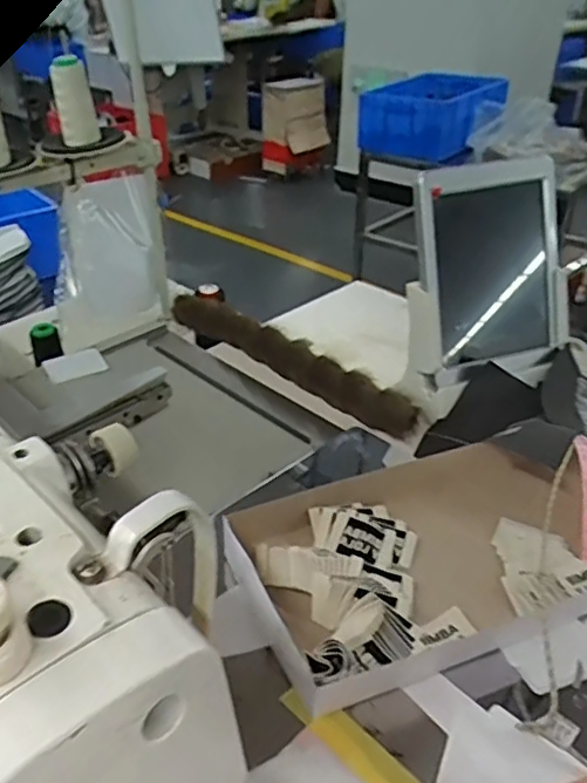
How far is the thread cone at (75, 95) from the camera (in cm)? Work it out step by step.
Opposite edges: (64, 54), (84, 147)
Real size ≈ 12.1 cm
Size in pixels = √((84 - 64)² + (147 - 54)²) = 95 px
Focal length ≈ 680 px
Depth = focal length · real size / size in pixels = 680 · 12.1 / 95 = 86.6 cm
